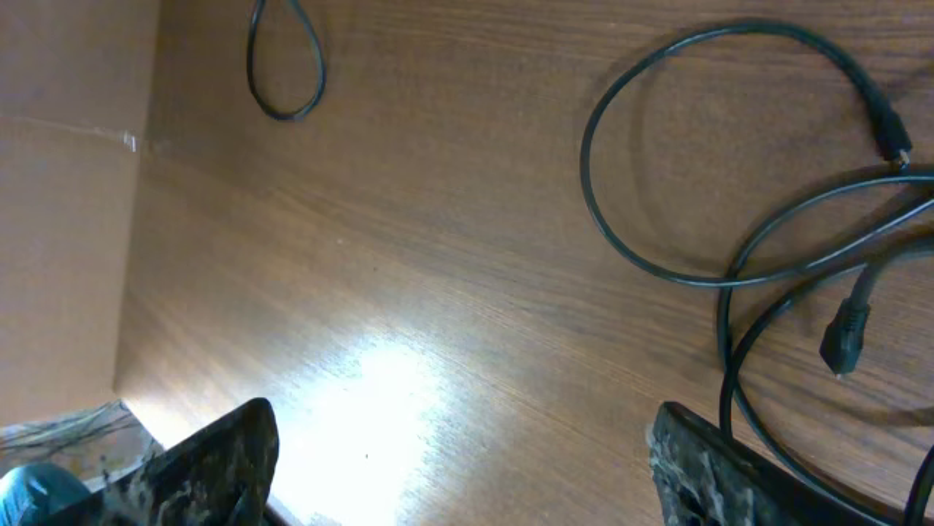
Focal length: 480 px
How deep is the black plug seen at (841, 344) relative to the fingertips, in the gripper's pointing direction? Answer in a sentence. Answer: The fingertips would come level with the black plug seen at (841, 344) after a forward move of 11.9 centimetres.
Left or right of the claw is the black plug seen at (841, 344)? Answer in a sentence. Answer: With the gripper as reference, the black plug seen at (841, 344) sits to the right.
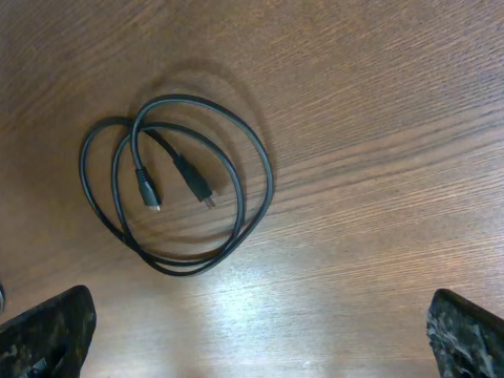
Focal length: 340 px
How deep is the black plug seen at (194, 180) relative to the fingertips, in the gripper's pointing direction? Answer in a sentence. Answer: The fingertips would come level with the black plug seen at (194, 180) after a forward move of 19.0 centimetres.
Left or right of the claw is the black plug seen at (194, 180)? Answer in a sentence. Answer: With the gripper as reference, the black plug seen at (194, 180) sits to the left.
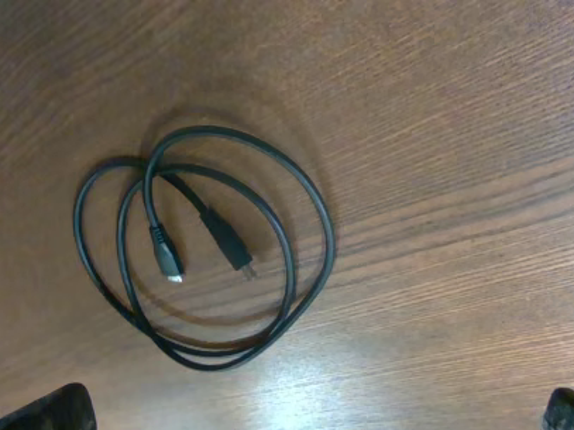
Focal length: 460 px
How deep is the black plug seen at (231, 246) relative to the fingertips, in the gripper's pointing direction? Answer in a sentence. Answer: The fingertips would come level with the black plug seen at (231, 246) after a forward move of 19.0 centimetres.
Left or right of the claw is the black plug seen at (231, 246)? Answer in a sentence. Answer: With the gripper as reference, the black plug seen at (231, 246) sits to the left.
